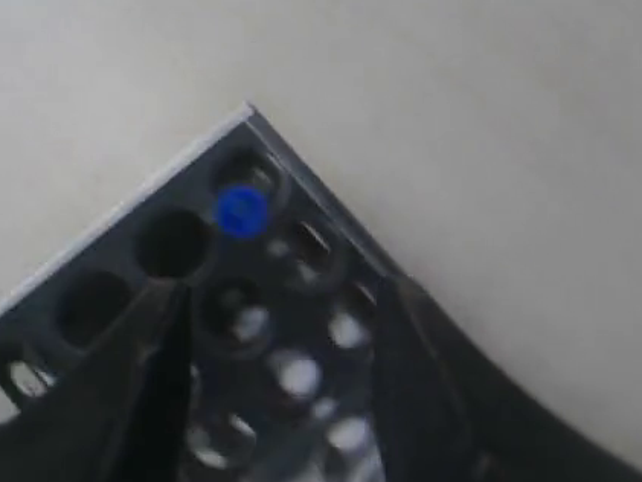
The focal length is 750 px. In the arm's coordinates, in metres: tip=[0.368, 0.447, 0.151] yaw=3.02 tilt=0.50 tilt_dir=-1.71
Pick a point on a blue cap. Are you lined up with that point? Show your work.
Blue cap: pixel (241, 208)
Spot straight below the gripper: (277, 297)
Error right in the image: about -0.010 m
Error up in the image: about 0.022 m
Image right, in the arm's axes = (cos(yaw), sin(yaw)) = (cos(3.02), sin(3.02)) = (-0.993, 0.121)
Image up, in the arm's axes = (-sin(yaw), cos(yaw)) = (-0.121, -0.993)
Move = error right * image right + error up * image up = -0.010 * (-0.993, 0.121) + 0.022 * (-0.121, -0.993) = (0.007, -0.023) m
Goal = tip + move = (0.368, 0.447) + (0.007, -0.023) = (0.375, 0.424) m
Distance to move = sqrt(0.007^2 + (-0.023)^2) = 0.024 m
Lined up (within 0.02 m)? 0.024 >= 0.02, so no
